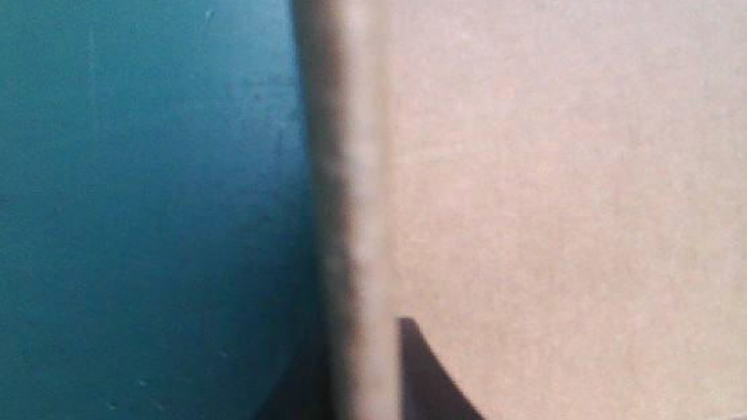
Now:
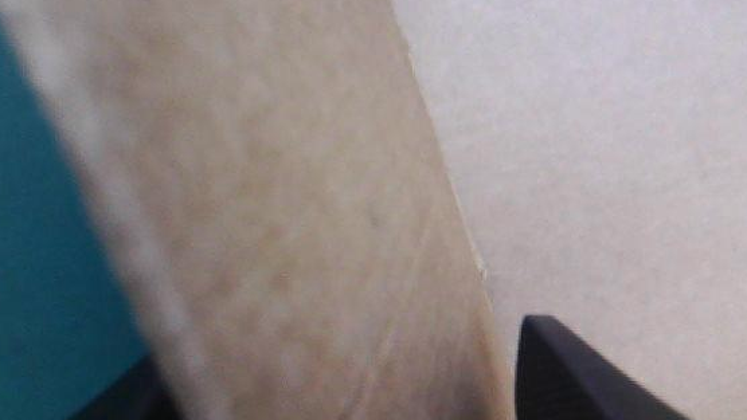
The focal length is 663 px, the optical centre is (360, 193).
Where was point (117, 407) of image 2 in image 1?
on the gripper
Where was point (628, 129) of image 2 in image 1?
[510, 210]
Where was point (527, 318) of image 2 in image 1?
on the gripper
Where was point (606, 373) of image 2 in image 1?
on the gripper
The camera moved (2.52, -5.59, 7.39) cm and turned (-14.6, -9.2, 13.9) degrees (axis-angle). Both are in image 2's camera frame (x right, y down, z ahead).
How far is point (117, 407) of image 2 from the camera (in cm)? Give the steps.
In image 1: it moves with the camera, so can't triangulate
Estimated depth ~ 8.7 cm
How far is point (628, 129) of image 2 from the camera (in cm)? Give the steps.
In image 1: (510, 210)
Lens distortion: small
Without the rotation = (510, 210) rotated by (14.6, 9.2, -13.9) degrees = (612, -18)
Parallax in y = -18 - 129 = -147 px
Pixels from centre = -18 - 193 = -211 px
Depth = (focal length * move down - pixels from centre * move ahead) / parallax = (663 * (-5.59) - (-211) * 7.39) / (-147) = (-3706.17 - (-1559.29)) / (-147) = -2146.88 / (-147) = 14.6 cm
